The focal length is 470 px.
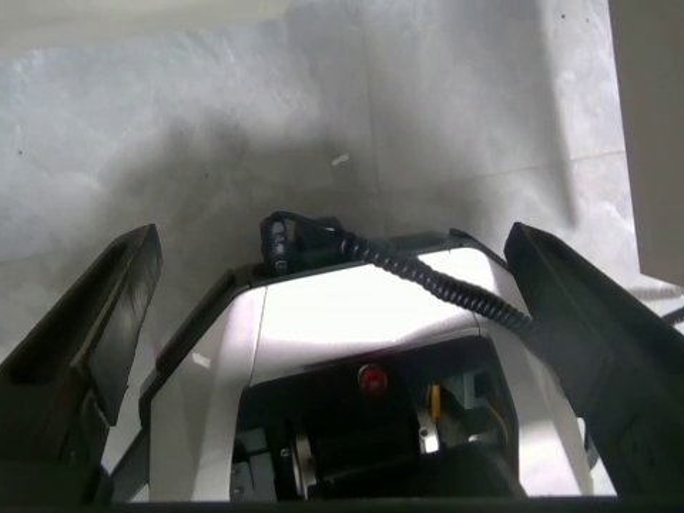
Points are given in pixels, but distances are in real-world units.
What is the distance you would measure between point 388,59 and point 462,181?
0.21 m

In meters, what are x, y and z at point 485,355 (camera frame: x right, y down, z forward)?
(0.148, 0.103, 0.496)

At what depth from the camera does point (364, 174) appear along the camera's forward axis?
652 millimetres

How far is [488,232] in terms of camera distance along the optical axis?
737 mm

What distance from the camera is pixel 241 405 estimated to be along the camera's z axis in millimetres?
440

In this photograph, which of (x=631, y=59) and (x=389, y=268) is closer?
(x=389, y=268)

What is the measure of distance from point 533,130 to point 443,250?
0.36 metres

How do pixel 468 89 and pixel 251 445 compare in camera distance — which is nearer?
pixel 251 445

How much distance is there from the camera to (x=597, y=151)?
29.43 inches

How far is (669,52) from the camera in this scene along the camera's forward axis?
20.77 inches

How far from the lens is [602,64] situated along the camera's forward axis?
2.319ft

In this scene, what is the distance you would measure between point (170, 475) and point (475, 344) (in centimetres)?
33.2

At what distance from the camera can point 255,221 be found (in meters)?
0.62

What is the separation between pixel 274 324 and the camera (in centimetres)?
42.0

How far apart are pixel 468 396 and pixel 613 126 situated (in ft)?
1.60

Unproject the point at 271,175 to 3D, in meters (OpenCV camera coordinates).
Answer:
(-0.096, -0.108, 0.615)

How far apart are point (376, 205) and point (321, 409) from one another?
31.4cm

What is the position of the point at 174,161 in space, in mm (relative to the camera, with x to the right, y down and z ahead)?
(-213, -121, 573)

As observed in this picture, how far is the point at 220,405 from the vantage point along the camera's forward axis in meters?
0.43

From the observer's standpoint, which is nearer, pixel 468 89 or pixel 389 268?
pixel 389 268

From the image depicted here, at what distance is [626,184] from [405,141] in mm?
390
